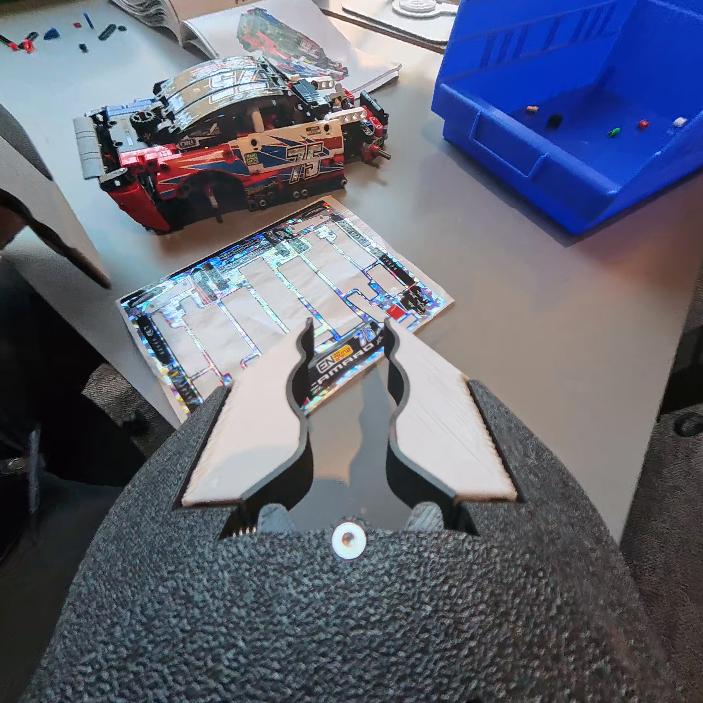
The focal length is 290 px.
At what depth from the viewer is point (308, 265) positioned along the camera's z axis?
0.782 ft

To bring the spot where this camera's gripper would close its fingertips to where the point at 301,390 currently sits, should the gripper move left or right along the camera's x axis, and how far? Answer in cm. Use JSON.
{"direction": "left", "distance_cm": 1.8}

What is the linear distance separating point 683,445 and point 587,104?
3.464 feet

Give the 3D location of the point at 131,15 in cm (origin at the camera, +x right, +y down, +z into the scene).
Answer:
(-34.5, -52.5, 46.2)

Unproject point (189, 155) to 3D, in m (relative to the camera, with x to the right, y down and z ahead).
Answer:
(-0.122, -0.148, 0.223)

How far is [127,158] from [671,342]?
0.42 m

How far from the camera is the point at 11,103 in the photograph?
1.111 ft

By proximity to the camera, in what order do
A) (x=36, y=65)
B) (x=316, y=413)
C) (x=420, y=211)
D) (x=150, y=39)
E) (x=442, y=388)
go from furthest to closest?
(x=150, y=39)
(x=36, y=65)
(x=420, y=211)
(x=316, y=413)
(x=442, y=388)

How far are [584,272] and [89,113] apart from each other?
43.3 centimetres

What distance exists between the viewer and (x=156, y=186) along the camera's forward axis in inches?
9.04

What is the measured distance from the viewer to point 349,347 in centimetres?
20.5

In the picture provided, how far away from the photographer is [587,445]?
0.18 m

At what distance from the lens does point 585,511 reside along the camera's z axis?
6.0 cm

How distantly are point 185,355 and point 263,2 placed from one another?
1.740 feet

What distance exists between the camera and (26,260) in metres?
0.23

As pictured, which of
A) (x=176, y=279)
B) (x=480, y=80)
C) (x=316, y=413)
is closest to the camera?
(x=316, y=413)

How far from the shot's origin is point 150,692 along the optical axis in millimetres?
37

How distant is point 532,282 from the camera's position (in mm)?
236

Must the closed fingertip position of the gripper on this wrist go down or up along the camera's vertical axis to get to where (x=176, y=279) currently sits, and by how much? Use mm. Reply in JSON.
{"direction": "up", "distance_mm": 42}

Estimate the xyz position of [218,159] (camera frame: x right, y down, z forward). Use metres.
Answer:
(-0.103, -0.149, 0.228)

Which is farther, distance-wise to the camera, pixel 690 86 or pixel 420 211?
pixel 690 86

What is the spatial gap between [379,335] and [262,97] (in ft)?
0.67

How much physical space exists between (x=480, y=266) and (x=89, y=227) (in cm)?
33.3

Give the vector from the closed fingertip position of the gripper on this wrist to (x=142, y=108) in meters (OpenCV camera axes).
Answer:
(-0.176, -0.191, 0.096)

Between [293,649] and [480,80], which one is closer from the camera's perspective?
[293,649]

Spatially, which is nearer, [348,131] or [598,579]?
[598,579]

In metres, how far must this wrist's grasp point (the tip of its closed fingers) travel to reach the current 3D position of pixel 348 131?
0.23
